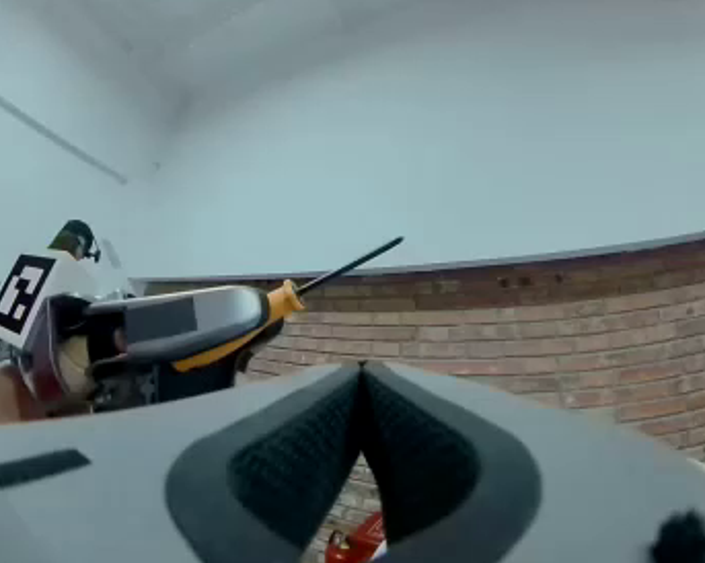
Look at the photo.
depth from camera for the spot at x=218, y=259
[A] 6.65 meters
[B] 1.53 meters
[C] 13.85 meters
[D] 3.19 meters
B
depth from camera for the screwdriver at x=292, y=294
[A] 0.37 meters
[B] 0.17 meters
[C] 0.81 meters
B
depth from camera for the spot at x=268, y=247
[A] 2.43 meters
[B] 4.23 meters
[C] 1.40 meters
[D] 7.36 meters
C
